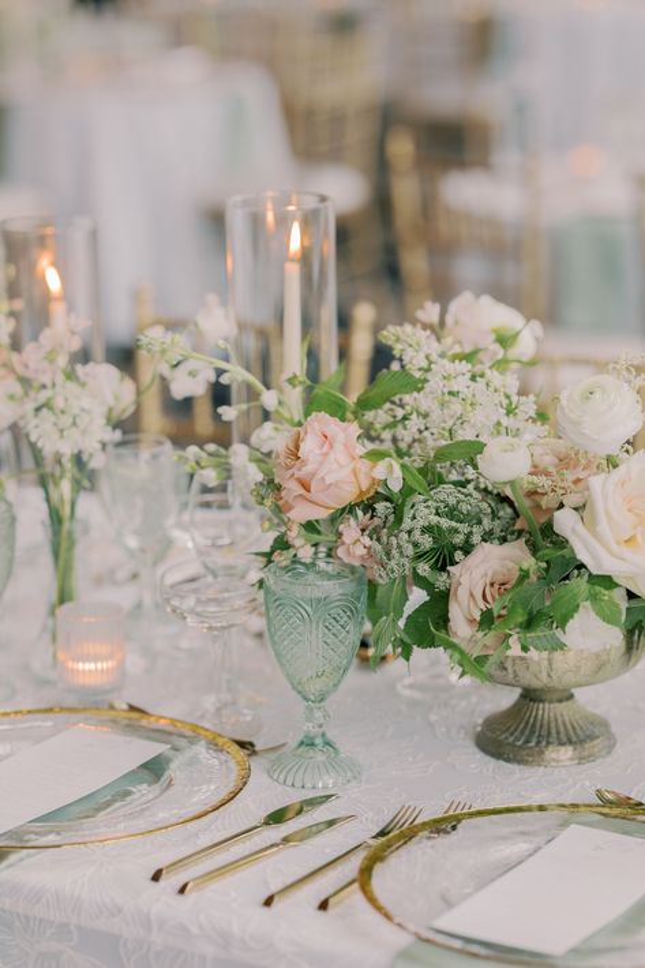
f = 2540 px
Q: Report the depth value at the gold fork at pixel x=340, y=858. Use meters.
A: 1.73 meters
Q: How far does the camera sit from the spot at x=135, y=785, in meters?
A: 1.83 meters
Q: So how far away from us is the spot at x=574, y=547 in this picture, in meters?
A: 1.76 meters
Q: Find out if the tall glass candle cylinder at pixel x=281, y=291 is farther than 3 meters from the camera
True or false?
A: false
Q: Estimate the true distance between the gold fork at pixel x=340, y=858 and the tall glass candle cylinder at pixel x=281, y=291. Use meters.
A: 0.56 meters
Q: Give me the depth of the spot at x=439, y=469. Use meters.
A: 1.88 meters
